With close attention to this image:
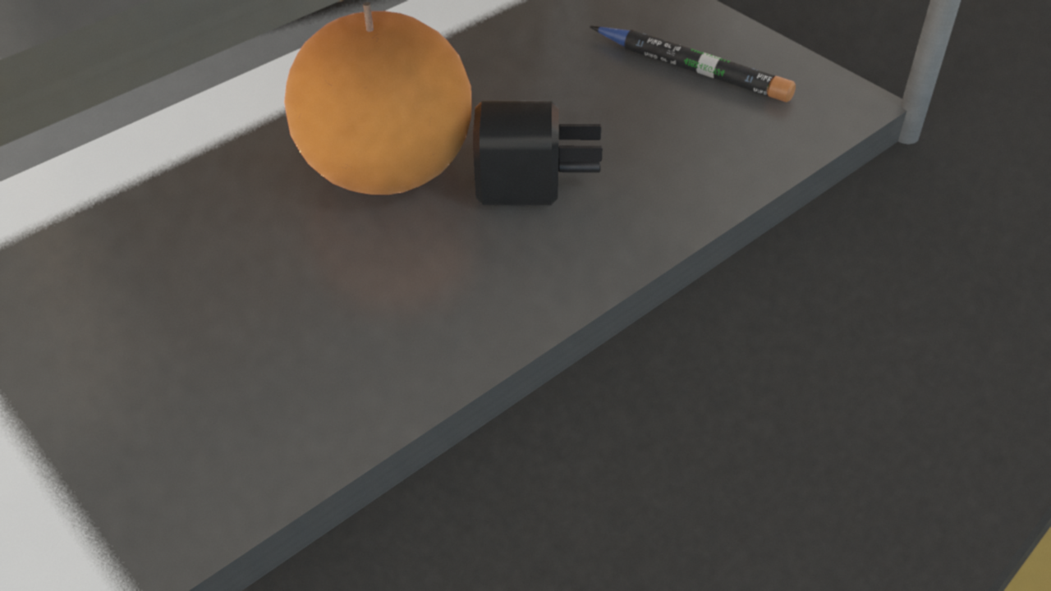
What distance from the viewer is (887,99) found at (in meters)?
0.464

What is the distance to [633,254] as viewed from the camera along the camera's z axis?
40.1 centimetres

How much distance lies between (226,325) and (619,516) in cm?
14.7

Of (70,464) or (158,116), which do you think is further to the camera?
(158,116)

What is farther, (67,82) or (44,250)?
(44,250)

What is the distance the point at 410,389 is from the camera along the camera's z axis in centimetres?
35.8

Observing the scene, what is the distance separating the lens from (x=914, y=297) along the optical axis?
16.00 inches

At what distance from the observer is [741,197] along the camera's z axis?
42.2 cm

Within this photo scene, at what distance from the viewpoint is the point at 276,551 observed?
1.073ft

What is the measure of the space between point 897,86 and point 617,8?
130mm

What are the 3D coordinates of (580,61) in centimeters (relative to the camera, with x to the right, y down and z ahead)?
(2.4, -10.1, 48.5)

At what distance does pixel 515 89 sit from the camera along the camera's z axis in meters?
0.471

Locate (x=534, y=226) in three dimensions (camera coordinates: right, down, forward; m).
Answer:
(0.003, -0.026, 0.412)

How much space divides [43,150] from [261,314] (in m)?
0.159

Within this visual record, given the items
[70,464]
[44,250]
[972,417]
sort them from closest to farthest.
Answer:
[70,464] < [972,417] < [44,250]

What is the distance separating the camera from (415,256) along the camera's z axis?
0.401m

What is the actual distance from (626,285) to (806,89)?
0.141m
